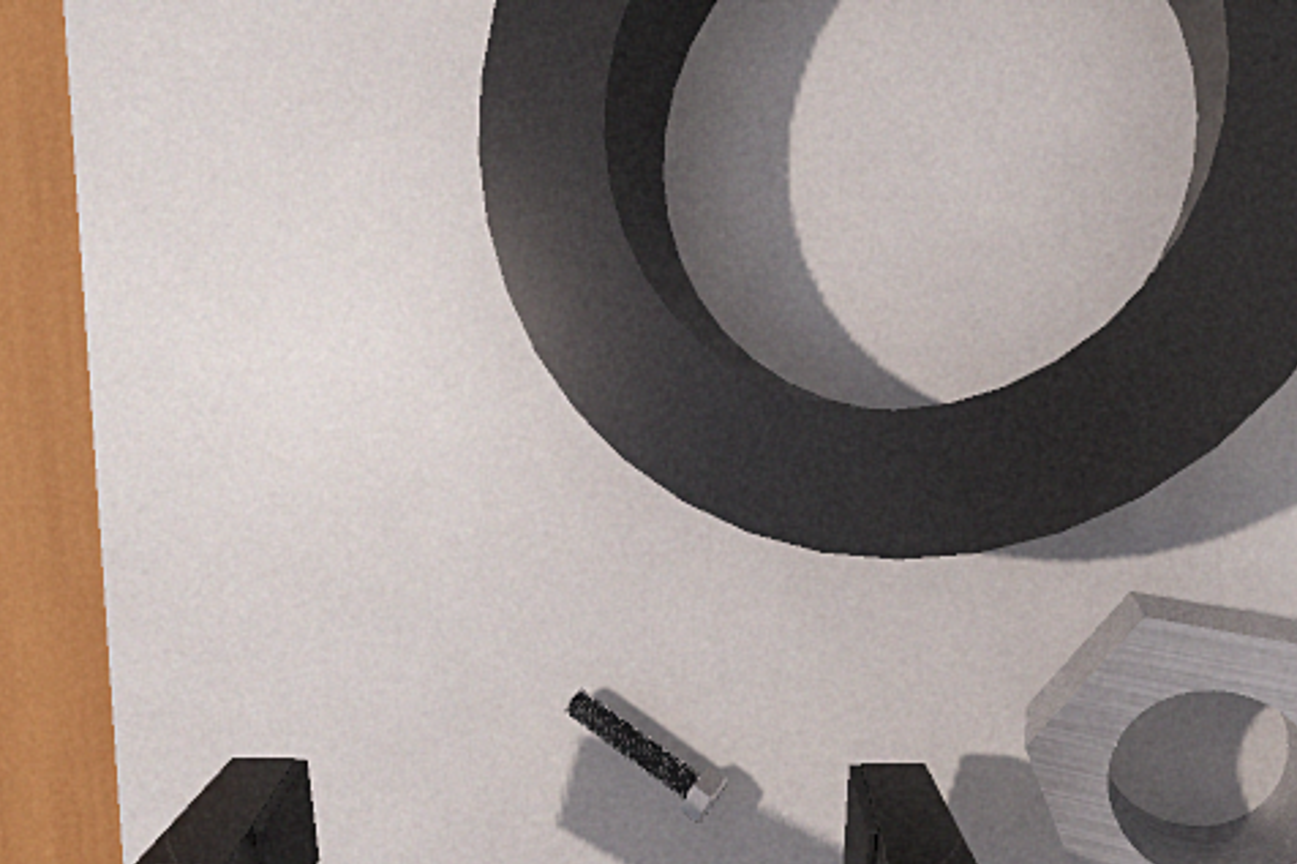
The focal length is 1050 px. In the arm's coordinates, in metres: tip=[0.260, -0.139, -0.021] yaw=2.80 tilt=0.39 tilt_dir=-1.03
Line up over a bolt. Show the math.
Bolt: at (649, 756)
Going straight down, the gripper lands at: (645, 755)
Gap right in the picture ≈ 0.003 m
Gap up in the picture ≈ 0.002 m
Picture right, in the arm's axes = (cos(yaw), sin(yaw)) = (cos(2.80), sin(2.80)) = (-0.942, 0.335)
Picture up, in the arm's axes = (-sin(yaw), cos(yaw)) = (-0.335, -0.942)
Move = gap right × picture right + gap up × picture up = 0.003 × (-0.942, 0.335) + 0.002 × (-0.335, -0.942) = (-0.003, -0.001) m
New position = tip + move = (0.260, -0.139) + (-0.003, -0.001) = (0.257, -0.140) m
Length of the move = √((-0.003)² + (-0.001)²) = 0.003 m
Lined up before moving (within 0.02 m)? 0.003 < 0.02, so yes
